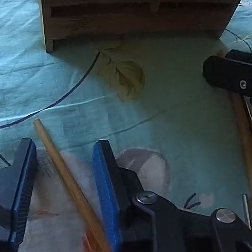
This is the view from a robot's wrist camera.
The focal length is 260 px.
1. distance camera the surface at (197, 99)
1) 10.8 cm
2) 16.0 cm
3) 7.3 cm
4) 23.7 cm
2)
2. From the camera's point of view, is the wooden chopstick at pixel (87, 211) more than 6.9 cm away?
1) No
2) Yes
2)
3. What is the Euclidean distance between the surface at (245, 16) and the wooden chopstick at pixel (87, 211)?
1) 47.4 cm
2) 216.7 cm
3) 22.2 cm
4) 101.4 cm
3)
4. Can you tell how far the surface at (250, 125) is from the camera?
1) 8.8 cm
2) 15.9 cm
2)
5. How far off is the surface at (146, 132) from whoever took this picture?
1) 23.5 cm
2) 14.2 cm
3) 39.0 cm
2)
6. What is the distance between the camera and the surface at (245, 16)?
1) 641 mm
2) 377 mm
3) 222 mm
3)
